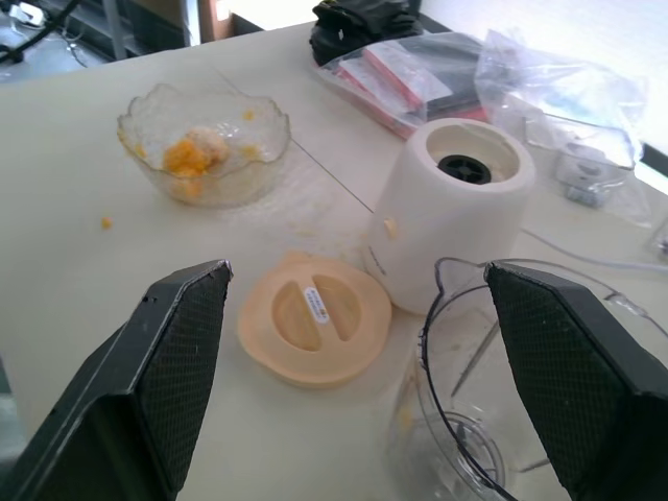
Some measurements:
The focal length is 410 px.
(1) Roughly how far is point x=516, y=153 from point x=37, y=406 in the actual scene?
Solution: 44.5 cm.
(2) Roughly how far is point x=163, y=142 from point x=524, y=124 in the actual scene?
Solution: 49.6 cm.
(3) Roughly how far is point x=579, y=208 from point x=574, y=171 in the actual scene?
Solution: 5.1 cm.
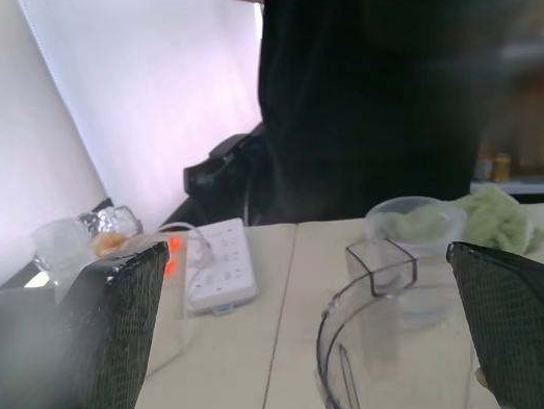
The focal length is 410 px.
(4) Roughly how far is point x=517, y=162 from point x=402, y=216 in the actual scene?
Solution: 54.0 cm.
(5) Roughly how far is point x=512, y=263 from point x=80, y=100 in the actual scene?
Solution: 100.1 cm.
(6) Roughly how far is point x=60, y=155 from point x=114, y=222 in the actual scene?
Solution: 30.6 cm.
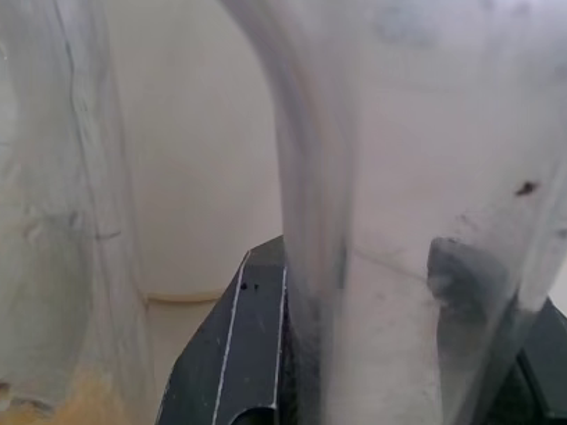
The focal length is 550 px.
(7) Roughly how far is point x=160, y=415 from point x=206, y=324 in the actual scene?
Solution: 1.3 cm.
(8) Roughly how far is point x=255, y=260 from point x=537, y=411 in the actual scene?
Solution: 4.0 cm.
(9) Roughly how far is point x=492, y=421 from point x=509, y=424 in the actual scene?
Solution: 0.4 cm.
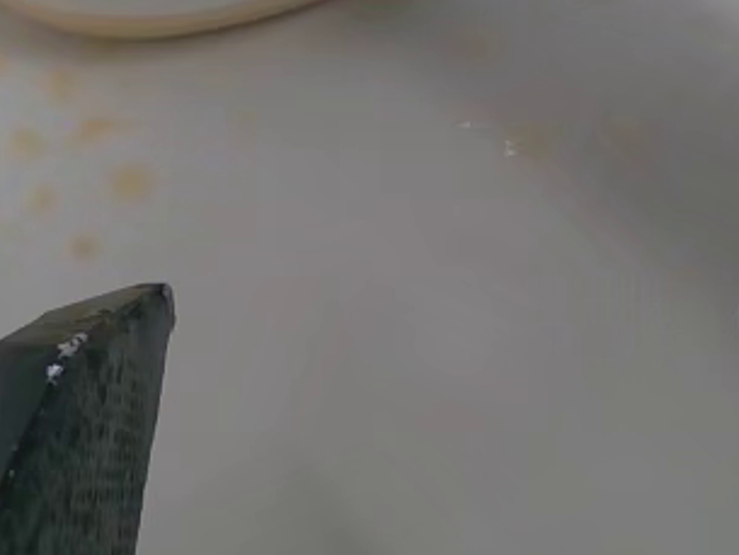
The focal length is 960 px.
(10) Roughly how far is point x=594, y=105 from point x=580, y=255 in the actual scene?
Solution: 4.7 cm.
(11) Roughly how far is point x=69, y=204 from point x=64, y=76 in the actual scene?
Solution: 4.2 cm.
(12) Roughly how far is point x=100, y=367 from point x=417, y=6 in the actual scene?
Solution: 17.1 cm.
